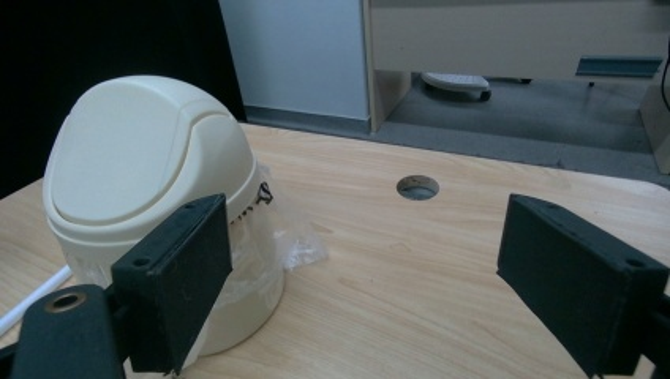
What's the front-to-back distance from the point at 368,191 to the point at 195,33, relative to the camera (centimeters)? Return JSON. -> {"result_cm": 111.7}
I'm trying to figure out if the point at 530,188 or the point at 432,292 is closer to the camera. Which? Return JSON. -> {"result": "point at 432,292"}
What's the z-distance of the point at 163,307 from the camera (centimeters)? Return JSON. -> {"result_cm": 6.4}
Can you estimate how far the point at 368,191 is from the point at 195,33 (centimeters)? Return JSON. -> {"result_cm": 147.6}
Estimate how far from the lens the point at 615,33 is. In centimeters, please. Return JSON. -> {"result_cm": 106.6}
